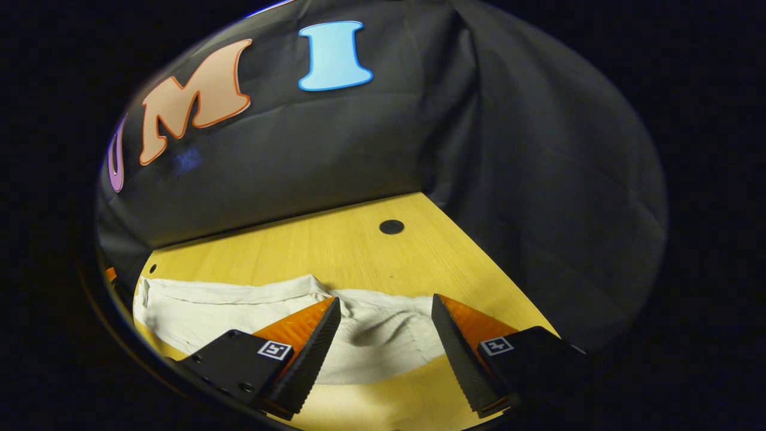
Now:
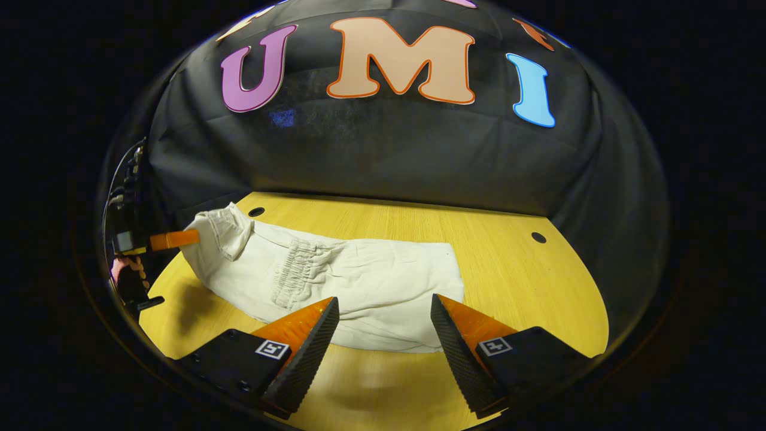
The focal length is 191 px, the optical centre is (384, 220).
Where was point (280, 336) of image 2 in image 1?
on the gripper
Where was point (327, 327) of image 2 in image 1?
on the gripper
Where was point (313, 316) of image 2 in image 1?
on the gripper
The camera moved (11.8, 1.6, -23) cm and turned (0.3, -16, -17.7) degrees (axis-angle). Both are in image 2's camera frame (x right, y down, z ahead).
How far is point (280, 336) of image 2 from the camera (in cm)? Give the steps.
In image 1: it moves with the camera, so can't triangulate
Estimated depth ~ 7.7 cm
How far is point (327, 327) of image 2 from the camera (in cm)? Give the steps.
In image 1: it moves with the camera, so can't triangulate
Estimated depth ~ 10.8 cm
